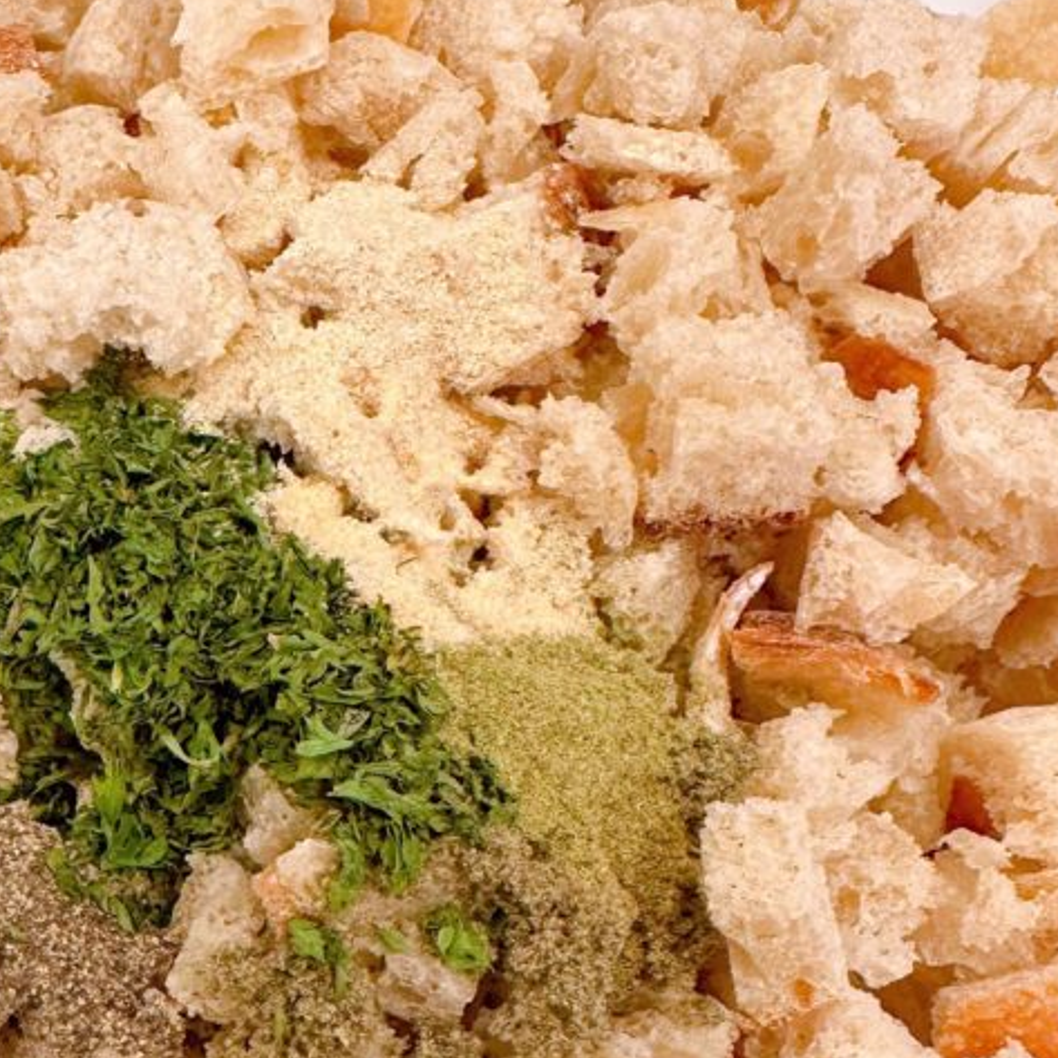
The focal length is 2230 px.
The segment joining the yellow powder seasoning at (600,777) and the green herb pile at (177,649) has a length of 4.5 cm.
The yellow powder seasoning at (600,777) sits 22.6 cm from the camera.
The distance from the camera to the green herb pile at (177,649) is 22.8 cm.
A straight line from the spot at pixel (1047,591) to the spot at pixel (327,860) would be 8.9 cm long.
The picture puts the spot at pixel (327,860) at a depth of 22.1 cm.
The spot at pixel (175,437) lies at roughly 24.3 cm from the camera.
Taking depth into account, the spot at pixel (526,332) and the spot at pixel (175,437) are 4.0 cm apart.
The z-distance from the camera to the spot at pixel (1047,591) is 24.6 cm.
